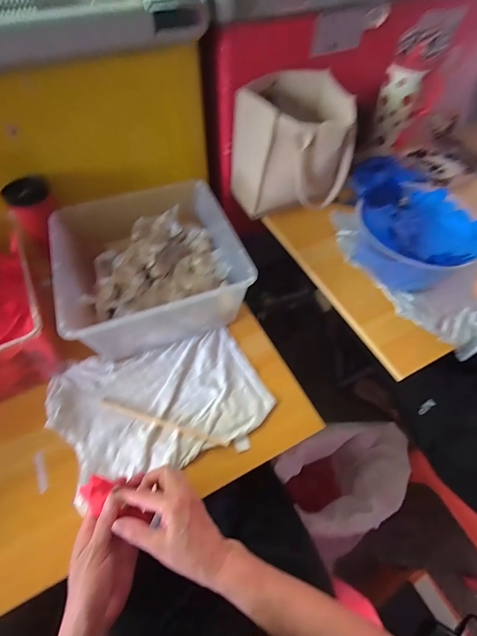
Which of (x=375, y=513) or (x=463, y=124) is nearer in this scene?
(x=375, y=513)

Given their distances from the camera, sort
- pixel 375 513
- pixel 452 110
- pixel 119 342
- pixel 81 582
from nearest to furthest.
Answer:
pixel 81 582, pixel 119 342, pixel 375 513, pixel 452 110

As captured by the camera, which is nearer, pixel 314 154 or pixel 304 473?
pixel 314 154

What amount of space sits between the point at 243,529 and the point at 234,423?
152 mm

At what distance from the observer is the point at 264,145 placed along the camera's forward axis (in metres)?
0.60

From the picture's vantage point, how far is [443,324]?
1.869ft

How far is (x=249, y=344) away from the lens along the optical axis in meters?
0.59

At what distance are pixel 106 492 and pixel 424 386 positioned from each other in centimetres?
56.7

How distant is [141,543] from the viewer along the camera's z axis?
34.5cm

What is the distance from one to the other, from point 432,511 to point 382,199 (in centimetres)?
89.8

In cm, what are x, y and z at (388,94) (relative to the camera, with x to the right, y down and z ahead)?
(35.8, -53.5, 74.8)

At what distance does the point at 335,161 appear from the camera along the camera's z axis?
2.084 ft

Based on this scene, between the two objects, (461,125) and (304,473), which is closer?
(304,473)

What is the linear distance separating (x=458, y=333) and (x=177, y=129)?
3.351 ft

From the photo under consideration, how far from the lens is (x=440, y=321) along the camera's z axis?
573 millimetres

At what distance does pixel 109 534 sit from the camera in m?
0.36

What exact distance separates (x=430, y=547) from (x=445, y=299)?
2.469 feet

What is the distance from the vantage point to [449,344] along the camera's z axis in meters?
0.54

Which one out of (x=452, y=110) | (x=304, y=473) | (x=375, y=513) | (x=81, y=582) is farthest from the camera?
(x=452, y=110)

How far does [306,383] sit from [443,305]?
0.53 meters

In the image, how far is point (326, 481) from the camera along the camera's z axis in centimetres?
87.8

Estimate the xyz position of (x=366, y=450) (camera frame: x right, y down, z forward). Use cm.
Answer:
(31.5, 32.5, 77.1)

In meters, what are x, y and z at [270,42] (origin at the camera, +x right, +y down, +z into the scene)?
(0.063, -0.539, 0.613)
